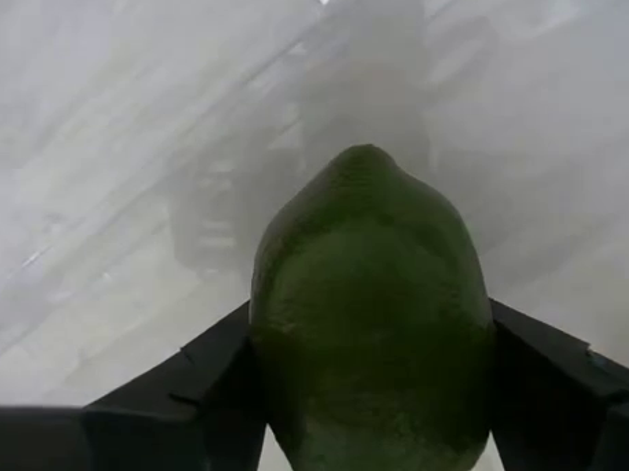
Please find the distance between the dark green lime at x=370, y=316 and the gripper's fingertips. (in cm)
4.2 cm

